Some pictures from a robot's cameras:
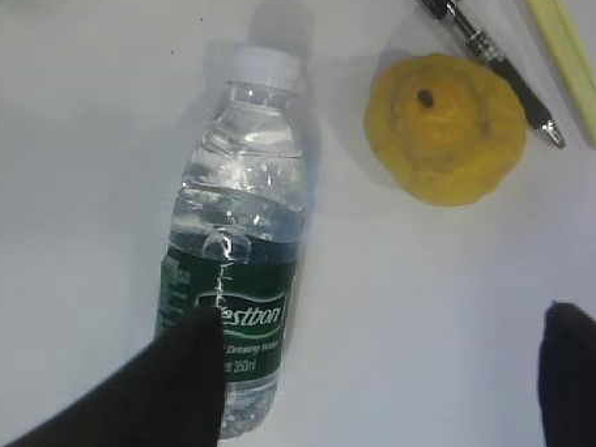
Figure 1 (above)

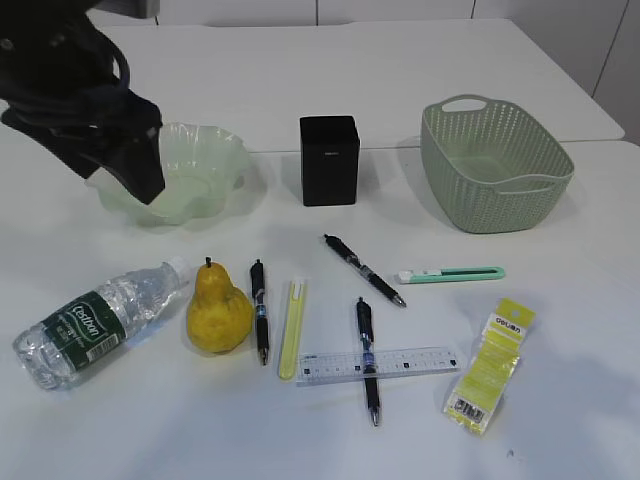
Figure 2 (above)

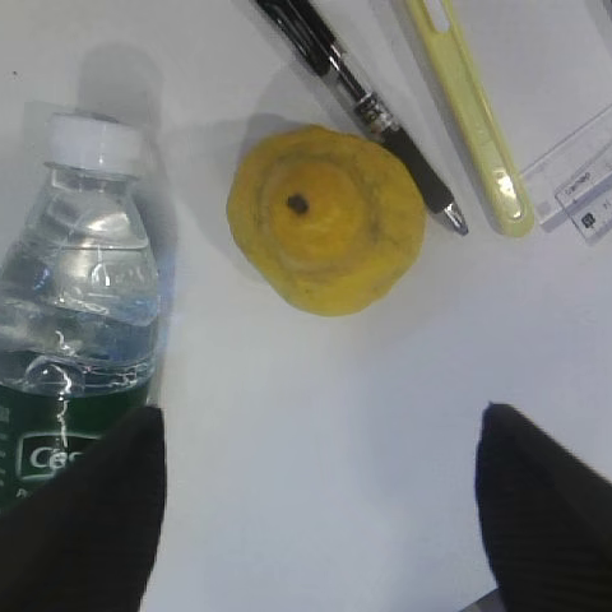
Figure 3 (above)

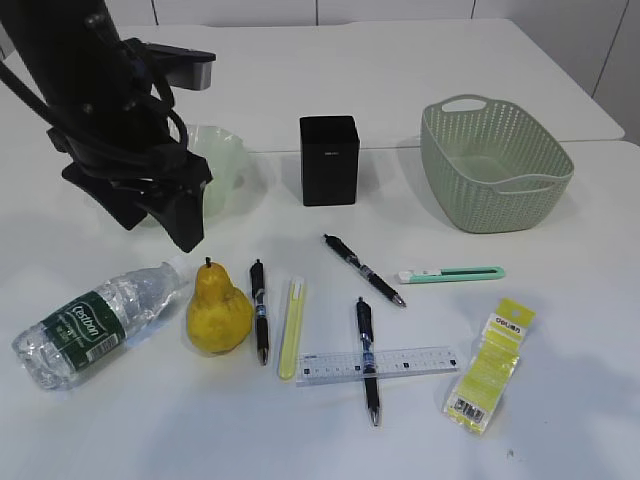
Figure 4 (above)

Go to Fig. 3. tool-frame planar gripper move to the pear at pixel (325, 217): 0 inches right, then 1 inch up
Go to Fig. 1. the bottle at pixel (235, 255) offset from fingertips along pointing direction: 6 inches
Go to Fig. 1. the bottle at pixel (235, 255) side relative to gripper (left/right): Left
